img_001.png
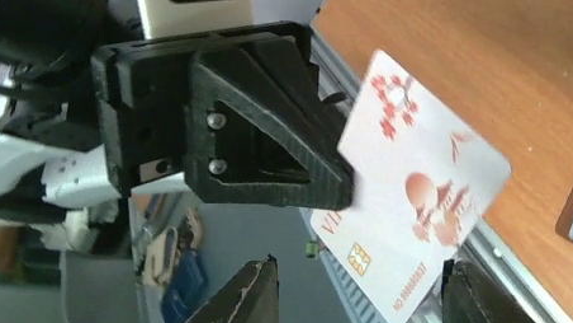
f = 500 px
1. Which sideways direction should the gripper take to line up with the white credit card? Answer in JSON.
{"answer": "right"}
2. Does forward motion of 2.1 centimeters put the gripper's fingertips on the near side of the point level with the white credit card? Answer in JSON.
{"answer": true}
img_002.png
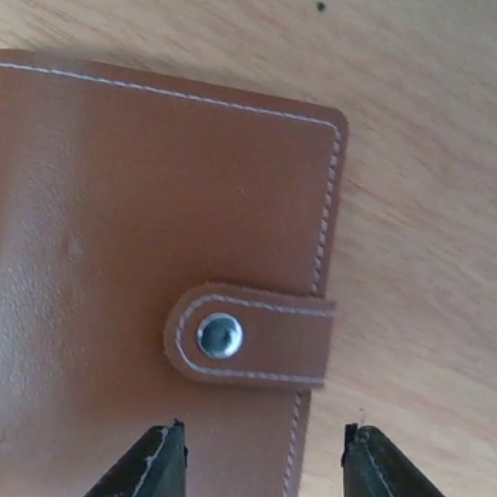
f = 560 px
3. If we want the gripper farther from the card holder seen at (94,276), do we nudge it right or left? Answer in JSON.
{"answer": "right"}
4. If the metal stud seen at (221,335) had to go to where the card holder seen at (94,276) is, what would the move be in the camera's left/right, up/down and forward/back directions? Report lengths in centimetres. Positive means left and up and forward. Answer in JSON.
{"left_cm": 2.6, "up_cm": 1.3, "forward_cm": -0.3}
